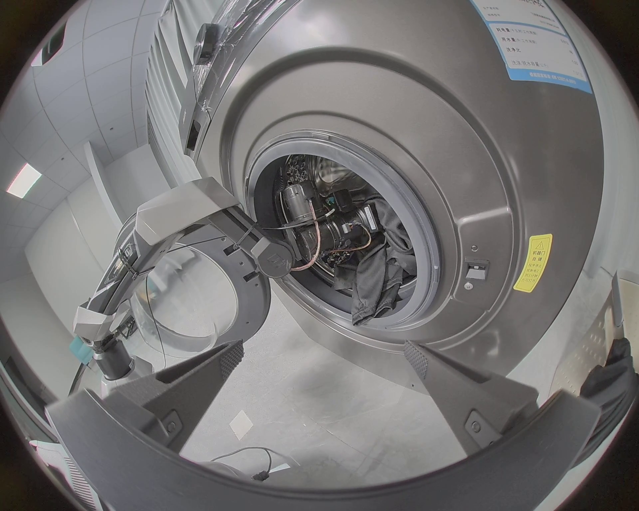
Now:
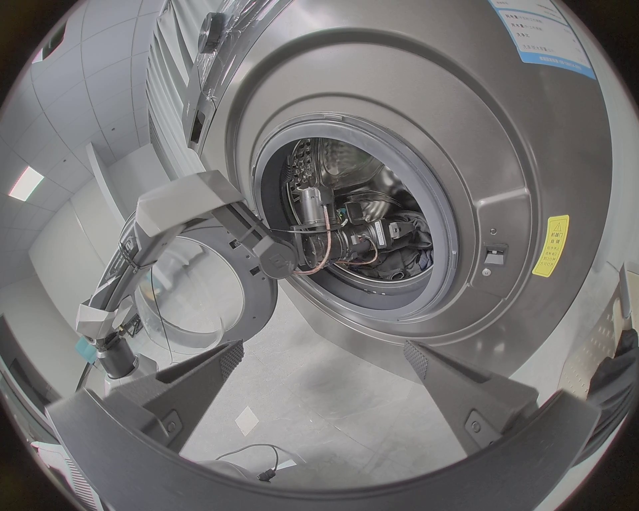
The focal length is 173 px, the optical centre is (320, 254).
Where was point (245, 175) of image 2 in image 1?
[239, 184]
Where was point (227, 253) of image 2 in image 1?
[221, 259]
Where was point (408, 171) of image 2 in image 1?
[391, 190]
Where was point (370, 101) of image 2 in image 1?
[356, 121]
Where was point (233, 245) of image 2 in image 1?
[227, 251]
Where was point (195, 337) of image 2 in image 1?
[189, 341]
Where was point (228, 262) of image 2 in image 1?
[221, 268]
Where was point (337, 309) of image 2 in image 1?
[329, 315]
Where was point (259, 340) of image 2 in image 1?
[253, 345]
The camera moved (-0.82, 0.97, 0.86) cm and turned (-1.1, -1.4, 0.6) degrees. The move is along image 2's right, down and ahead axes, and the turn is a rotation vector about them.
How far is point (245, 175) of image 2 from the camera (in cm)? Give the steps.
In image 1: (239, 184)
Lens distortion: too large to triangulate
Estimated depth ~ 27.4 cm
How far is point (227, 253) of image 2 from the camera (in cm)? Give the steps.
In image 1: (221, 259)
Lens distortion: too large to triangulate
Estimated depth ~ 34.7 cm
